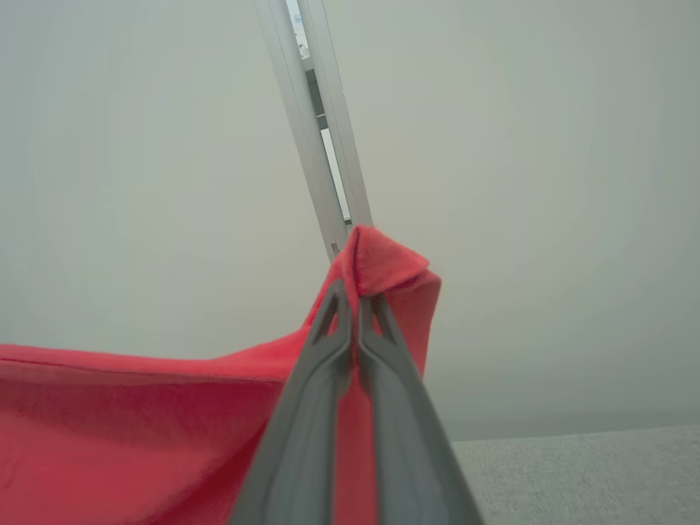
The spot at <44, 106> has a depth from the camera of 570 mm.
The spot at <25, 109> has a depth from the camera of 578 mm.
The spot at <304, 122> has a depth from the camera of 505 mm.
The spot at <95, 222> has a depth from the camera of 628 mm.
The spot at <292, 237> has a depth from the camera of 563 mm.
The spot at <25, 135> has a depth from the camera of 595 mm.
